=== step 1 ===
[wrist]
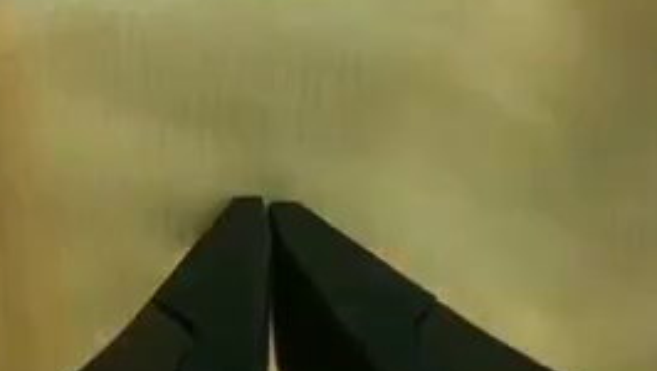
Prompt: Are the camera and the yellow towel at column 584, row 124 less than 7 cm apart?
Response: nope

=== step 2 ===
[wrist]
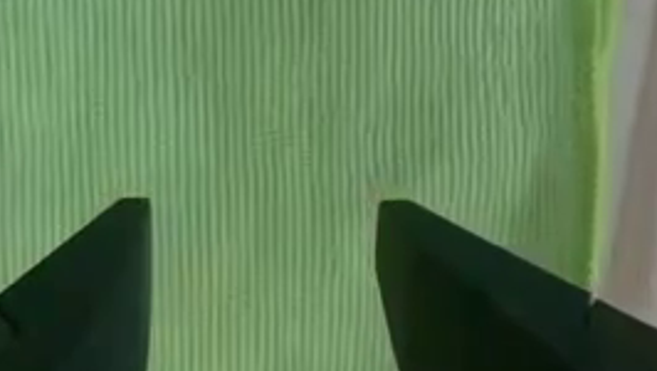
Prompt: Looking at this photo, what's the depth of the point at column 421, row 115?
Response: ~18.2 cm

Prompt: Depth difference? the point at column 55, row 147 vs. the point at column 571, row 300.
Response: ~8.0 cm

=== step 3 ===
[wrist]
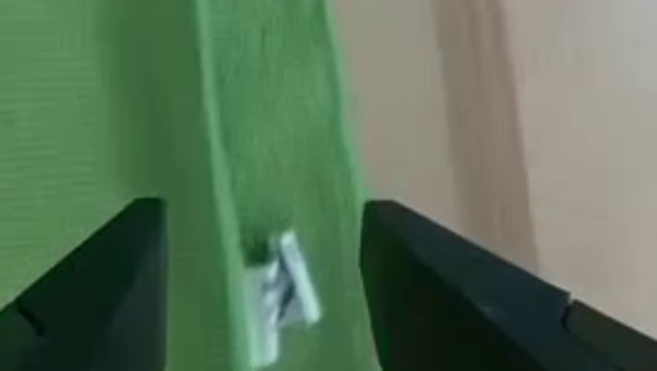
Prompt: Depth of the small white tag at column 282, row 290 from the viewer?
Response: ~18.6 cm

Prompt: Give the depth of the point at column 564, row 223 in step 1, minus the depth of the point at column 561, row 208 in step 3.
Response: -7.2 cm

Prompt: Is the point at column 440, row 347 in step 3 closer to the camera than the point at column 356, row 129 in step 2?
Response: yep

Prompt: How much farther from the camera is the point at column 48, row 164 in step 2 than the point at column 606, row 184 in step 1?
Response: 2.2 cm

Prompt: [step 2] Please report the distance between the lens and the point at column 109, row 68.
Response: ~16.2 cm

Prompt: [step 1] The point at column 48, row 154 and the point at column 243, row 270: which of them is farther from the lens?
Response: the point at column 48, row 154

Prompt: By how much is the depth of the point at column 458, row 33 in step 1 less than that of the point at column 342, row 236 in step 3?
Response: 6.2 cm

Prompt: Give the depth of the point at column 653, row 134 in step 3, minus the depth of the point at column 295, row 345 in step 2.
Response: 3.6 cm

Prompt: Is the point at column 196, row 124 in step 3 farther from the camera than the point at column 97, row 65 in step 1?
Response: yep

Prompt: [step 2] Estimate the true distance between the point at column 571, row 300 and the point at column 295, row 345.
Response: ~10.9 cm

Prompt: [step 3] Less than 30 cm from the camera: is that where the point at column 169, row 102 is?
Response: yep

